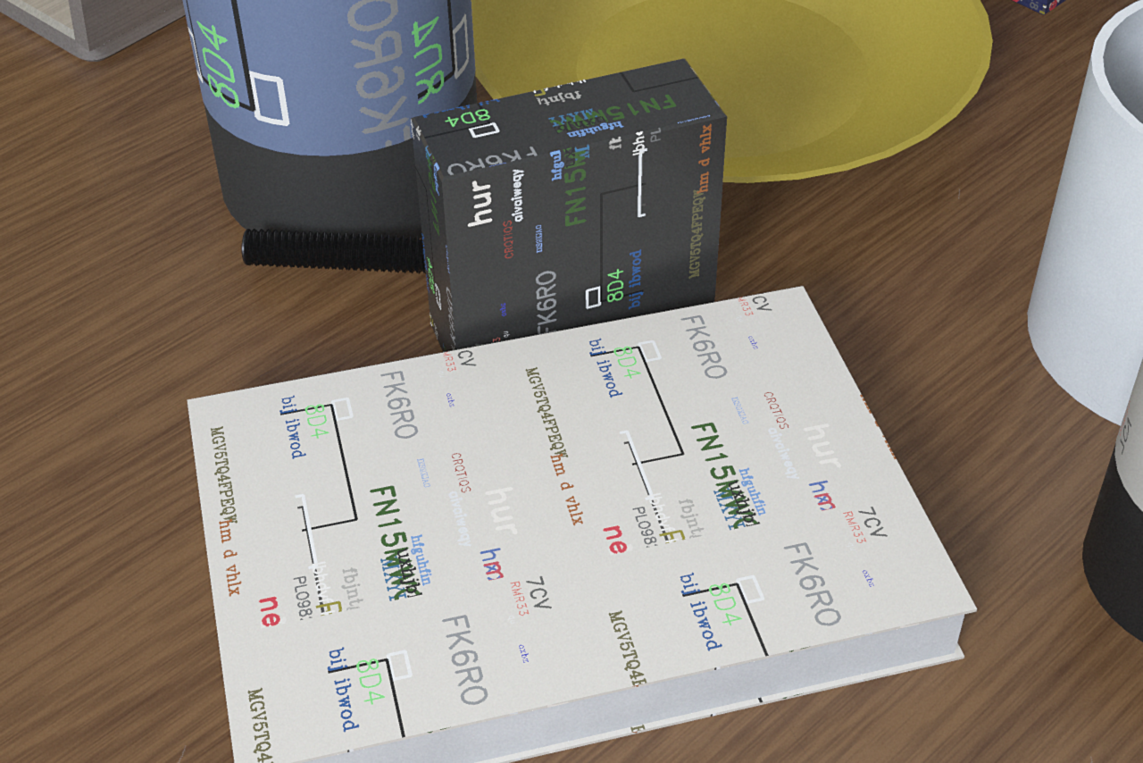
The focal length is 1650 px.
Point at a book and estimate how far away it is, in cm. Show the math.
Pixel: (561, 540)
Edge pixels: (214, 605), (905, 478)
Size in pixels = sqrt((905 - 214)^2 + (605 - 478)^2) = 703 px
Actual size ≈ 18.0 cm
Depth = focal length * actual size / size in pixels = 1650 * 18.0 / 703 = 42.2 cm
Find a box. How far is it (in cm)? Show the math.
Pixel: (571, 205)
Edge pixels: (422, 231), (723, 176)
Size in pixels = sqrt((723 - 422)^2 + (231 - 176)^2) = 306 px
Actual size ≈ 8.6 cm
Depth = focal length * actual size / size in pixels = 1650 * 8.6 / 306 = 46.4 cm
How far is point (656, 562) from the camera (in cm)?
41.4
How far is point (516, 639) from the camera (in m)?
0.398
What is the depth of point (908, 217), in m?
0.541
